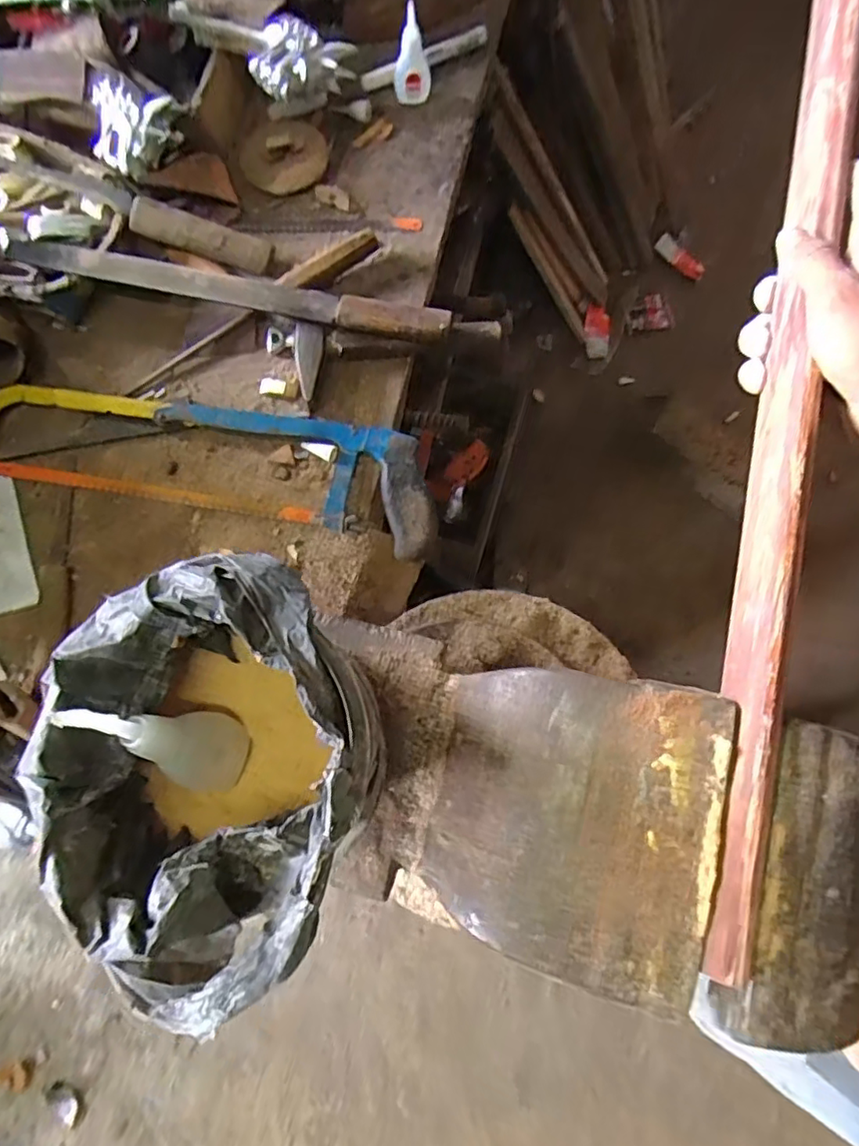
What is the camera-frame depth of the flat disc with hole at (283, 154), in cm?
61.3
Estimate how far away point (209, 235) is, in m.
0.56
